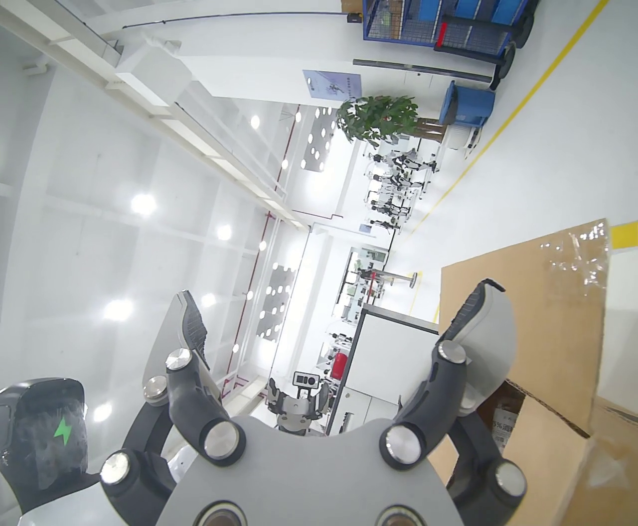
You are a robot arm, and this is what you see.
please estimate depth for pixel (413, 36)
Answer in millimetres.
2404 mm, roughly.
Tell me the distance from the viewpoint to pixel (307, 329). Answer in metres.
About 6.332 m from the camera.
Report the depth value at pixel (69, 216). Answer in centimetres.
305.4 cm or so.
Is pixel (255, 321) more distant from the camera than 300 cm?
Yes.
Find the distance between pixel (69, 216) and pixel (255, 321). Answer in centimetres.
Around 451.6 cm.
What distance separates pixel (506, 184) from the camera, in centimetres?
192.8 cm.
